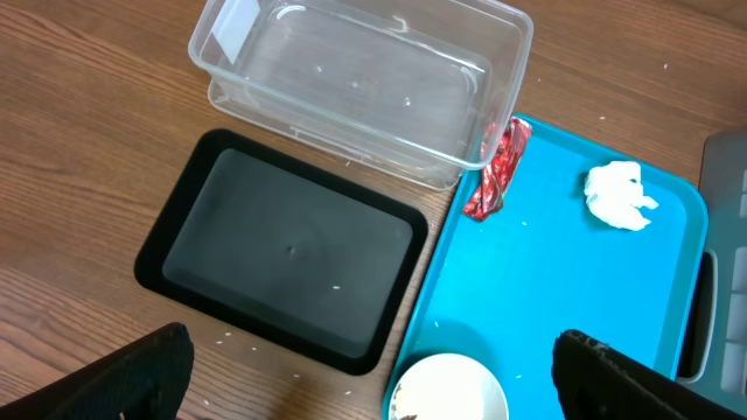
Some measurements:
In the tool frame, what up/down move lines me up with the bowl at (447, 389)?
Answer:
Down 27.6 centimetres
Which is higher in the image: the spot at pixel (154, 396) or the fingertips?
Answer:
The fingertips
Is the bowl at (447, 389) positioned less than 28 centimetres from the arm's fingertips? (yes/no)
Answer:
No
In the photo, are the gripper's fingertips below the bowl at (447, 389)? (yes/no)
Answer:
No
